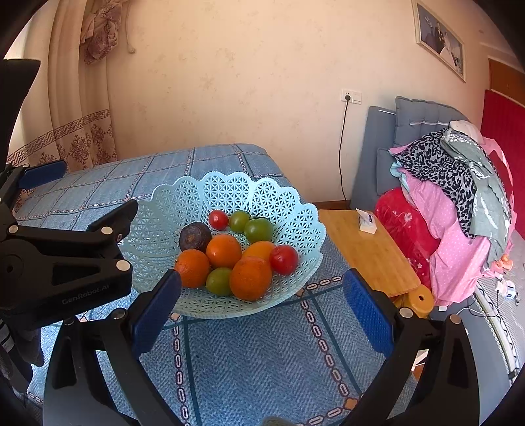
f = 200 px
**Relative to the dark purple fruit at <196, 235>, tell me if the red tomato at <283, 256> is right or left in the image.**
right

**Which direction, right or left, gets the red tomato at <283, 256> over to the pale blue lattice basket at <150, 246>?**
left

**Measured from the camera, is the dark purple fruit at <196, 235> farther or closer than the small white box at <367, 221>?**
closer

**Horizontal direction for moving the dark purple fruit at <196, 235> to the small white box at <367, 221>? (left/right)**
right

**Suppose the red tomato at <283, 256> doesn't move. Would the small white box at <367, 221> have to travel farther from the camera or closer to the camera to reach it?**
closer

**Against the small white box at <367, 221> as a reference, what is the depth of the pale blue lattice basket at <150, 246> relative to the camera? Answer farther or closer.**
closer

**is a 1 cm opening between the fingers too small for the red tomato at <283, 256>?**
yes

